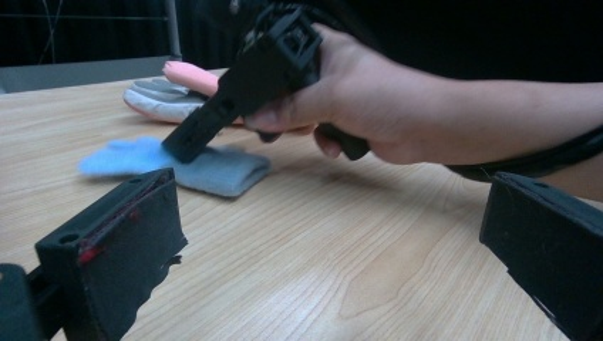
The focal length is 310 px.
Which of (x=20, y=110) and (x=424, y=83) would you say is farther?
(x=20, y=110)

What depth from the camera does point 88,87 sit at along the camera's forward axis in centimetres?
42.3

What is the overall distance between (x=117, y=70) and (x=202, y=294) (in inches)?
51.46

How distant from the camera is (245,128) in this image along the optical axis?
0.339m

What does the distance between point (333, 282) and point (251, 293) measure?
4.4 cm

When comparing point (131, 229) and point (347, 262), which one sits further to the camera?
point (347, 262)

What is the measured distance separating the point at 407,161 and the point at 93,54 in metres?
1.278

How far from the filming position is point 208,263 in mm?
170

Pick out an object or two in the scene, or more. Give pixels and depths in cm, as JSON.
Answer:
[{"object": "grey-blue cuff", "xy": [221, 171], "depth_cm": 23.1}]

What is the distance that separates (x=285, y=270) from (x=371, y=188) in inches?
4.41

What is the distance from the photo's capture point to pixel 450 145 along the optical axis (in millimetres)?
194

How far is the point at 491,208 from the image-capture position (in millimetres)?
86

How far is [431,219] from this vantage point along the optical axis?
22.0 cm

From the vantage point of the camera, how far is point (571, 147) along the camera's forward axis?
0.563ft

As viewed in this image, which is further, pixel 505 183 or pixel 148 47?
pixel 148 47

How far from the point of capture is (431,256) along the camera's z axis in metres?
0.188

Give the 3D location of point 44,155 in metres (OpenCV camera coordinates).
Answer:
(-0.215, -0.013, 0.256)

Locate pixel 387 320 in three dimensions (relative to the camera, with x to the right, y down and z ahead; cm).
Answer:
(4.1, 7.2, 14.7)
